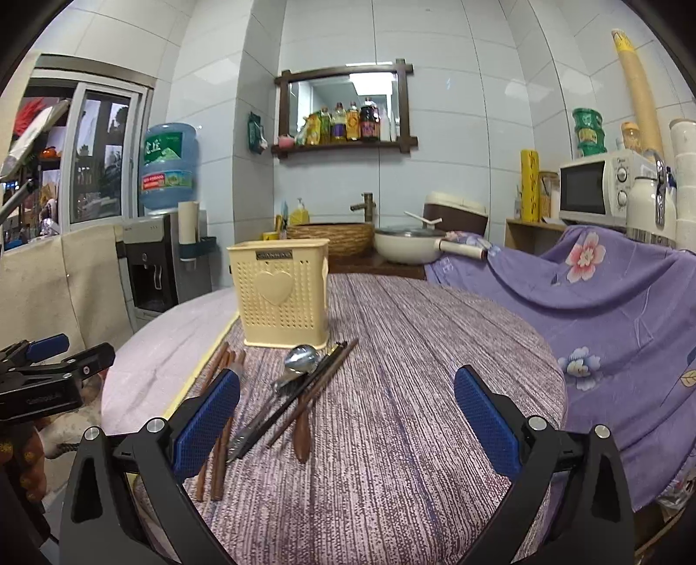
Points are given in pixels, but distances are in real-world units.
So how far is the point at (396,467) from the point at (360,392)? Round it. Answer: About 0.11 m.
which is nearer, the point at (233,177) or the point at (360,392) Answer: The closer one is the point at (360,392).
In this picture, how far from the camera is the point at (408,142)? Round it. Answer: Estimated at 1.14 m.
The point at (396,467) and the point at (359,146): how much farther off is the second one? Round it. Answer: Approximately 1.02 m.
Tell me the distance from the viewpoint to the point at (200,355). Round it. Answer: Looks like 0.35 m.
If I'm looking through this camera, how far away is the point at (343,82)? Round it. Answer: Depth: 1.14 m.
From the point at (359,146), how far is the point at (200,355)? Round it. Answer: Looks like 1.22 m.
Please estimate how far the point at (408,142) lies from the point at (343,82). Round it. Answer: Approximately 0.53 m.
